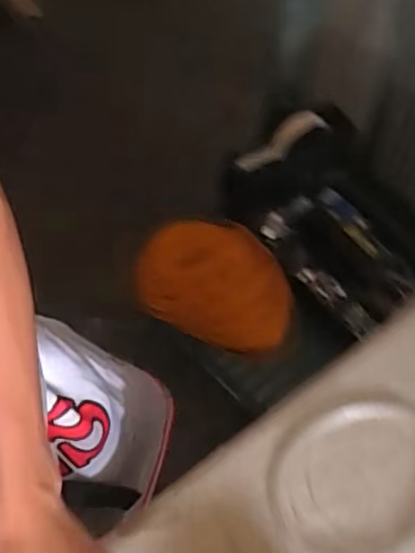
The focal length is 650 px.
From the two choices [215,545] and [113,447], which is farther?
[113,447]

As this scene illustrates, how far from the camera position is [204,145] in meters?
1.796

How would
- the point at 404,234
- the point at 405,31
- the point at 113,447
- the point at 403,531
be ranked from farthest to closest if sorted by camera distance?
the point at 404,234 > the point at 405,31 > the point at 113,447 > the point at 403,531

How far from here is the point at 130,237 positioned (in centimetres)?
175.0

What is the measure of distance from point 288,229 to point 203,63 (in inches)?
38.15

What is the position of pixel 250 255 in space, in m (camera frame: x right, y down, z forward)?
(0.062, -0.027, 0.944)

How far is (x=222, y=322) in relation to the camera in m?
0.959

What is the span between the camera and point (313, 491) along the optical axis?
52.7 centimetres

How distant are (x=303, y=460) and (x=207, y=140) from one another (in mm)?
1367

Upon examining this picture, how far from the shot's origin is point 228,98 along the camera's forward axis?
1.782 m

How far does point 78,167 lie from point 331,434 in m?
1.457

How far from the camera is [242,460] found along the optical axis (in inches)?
21.13

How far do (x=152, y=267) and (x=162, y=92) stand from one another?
1057 mm

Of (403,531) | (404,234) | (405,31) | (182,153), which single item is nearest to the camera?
(403,531)

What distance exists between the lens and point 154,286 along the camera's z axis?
0.976 m

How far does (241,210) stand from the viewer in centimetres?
117.7

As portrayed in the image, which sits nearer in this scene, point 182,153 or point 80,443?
point 80,443

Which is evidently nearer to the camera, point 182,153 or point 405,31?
point 405,31

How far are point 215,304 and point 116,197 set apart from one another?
91.6 cm

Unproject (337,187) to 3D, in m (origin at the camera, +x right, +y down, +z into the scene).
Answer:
(0.219, -0.146, 1.112)

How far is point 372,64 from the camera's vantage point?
159.7 cm

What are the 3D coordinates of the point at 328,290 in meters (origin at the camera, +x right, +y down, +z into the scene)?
(0.189, 0.024, 1.015)

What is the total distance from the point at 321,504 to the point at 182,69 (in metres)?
1.585
